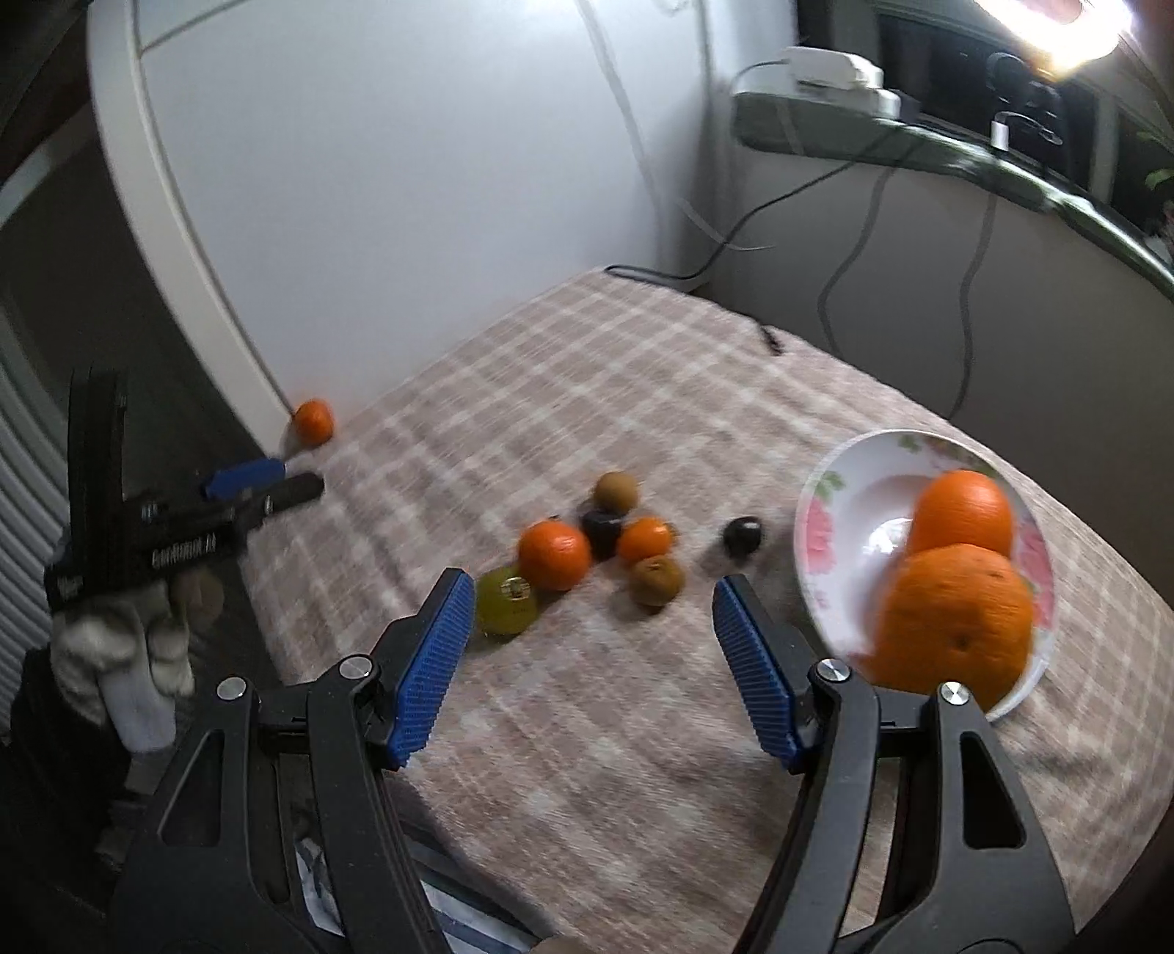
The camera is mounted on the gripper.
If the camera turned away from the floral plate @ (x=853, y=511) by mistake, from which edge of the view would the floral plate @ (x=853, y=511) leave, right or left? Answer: right
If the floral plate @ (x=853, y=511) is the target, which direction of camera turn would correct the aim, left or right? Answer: right
